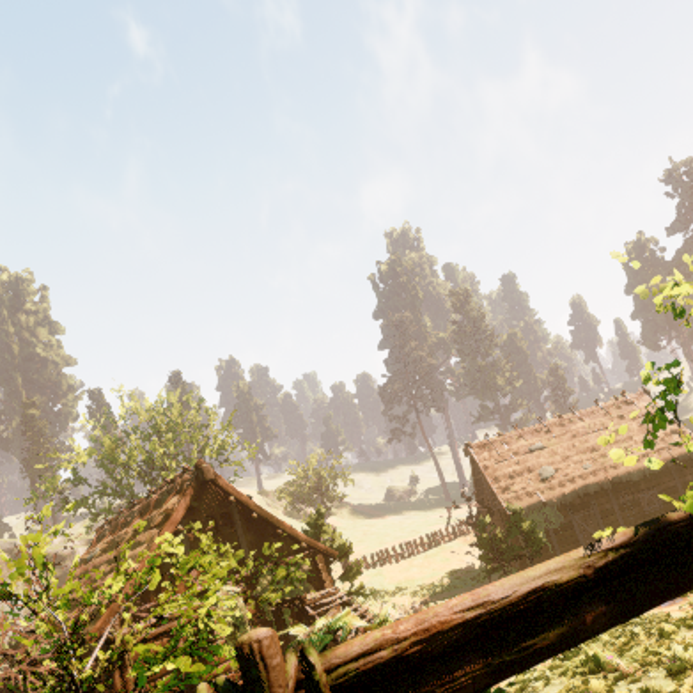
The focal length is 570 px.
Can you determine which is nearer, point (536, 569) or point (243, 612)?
point (536, 569)

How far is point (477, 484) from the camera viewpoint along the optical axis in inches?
1422

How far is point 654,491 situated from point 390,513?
167 feet

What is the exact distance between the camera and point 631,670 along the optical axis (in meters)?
9.14

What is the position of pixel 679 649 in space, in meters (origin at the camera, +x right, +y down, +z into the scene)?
(5.54, 5.08, 8.42)

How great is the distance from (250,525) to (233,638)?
8326 mm

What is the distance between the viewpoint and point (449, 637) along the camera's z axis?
244 cm

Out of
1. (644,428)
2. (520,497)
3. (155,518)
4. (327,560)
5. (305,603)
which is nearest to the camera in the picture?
(305,603)

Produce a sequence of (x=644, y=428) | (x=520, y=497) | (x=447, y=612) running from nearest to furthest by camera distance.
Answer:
(x=447, y=612)
(x=520, y=497)
(x=644, y=428)

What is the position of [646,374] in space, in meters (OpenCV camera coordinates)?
(1.77, 0.18, 3.16)

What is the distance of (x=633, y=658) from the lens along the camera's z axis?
9737 millimetres

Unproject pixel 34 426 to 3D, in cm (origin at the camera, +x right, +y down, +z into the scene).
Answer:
(-3677, 1021, 7211)

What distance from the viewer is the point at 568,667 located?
10.3 metres

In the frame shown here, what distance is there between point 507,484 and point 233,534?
16592mm

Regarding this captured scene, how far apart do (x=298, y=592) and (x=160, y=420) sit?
1949 centimetres

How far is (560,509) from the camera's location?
29.6 m

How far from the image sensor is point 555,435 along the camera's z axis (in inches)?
1321

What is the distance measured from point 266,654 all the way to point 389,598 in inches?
1405

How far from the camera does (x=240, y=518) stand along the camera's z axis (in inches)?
859

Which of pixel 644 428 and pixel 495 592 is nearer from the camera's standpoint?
pixel 495 592

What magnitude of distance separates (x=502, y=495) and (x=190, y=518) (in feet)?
57.4

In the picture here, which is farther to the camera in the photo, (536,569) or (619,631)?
(619,631)

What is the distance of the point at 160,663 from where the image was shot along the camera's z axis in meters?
6.75
